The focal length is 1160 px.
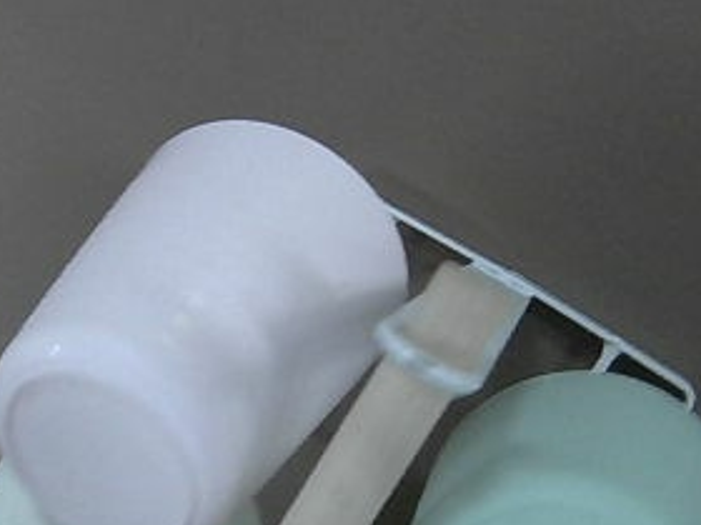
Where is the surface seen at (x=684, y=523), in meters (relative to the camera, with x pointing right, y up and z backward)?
(0.061, -0.048, -0.216)

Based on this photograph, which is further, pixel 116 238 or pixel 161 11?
pixel 161 11

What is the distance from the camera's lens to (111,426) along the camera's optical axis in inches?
8.76

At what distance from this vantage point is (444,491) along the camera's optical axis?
23.0 cm

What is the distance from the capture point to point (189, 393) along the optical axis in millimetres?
219

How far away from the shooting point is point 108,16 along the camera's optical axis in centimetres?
39.1

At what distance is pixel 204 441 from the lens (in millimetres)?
220

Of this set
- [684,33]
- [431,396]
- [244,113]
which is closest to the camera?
[431,396]

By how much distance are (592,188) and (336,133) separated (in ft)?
0.265

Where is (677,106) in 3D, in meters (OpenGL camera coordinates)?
(0.096, 0.046, -0.360)

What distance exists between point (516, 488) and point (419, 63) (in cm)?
19.0

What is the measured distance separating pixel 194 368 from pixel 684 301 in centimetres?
19.0

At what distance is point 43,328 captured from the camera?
8.93 inches

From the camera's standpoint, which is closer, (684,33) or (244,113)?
(684,33)

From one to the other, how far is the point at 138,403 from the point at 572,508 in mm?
82

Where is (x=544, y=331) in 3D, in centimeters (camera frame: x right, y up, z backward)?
(6.0, -2.2, -36.7)

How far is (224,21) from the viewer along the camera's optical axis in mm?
384

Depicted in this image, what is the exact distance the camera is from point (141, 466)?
0.223 m

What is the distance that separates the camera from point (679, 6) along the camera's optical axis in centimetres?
35.9

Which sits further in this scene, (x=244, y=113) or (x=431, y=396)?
(x=244, y=113)

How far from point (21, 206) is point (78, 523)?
18.9 centimetres

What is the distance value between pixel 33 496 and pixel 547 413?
0.110 meters

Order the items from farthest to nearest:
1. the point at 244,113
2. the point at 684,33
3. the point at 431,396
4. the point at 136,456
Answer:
1. the point at 244,113
2. the point at 684,33
3. the point at 136,456
4. the point at 431,396
